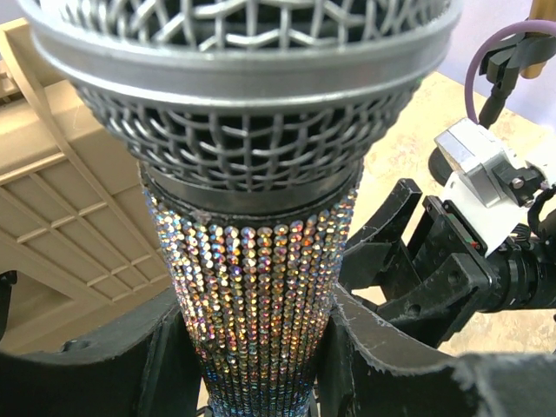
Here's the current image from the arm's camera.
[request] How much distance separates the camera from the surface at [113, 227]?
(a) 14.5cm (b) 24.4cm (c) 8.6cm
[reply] (b) 24.4cm
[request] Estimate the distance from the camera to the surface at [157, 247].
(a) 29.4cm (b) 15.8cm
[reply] (a) 29.4cm
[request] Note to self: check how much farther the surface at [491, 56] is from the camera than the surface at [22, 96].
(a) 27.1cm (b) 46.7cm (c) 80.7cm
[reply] (a) 27.1cm
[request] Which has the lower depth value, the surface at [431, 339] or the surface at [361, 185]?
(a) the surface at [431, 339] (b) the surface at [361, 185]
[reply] (a) the surface at [431, 339]
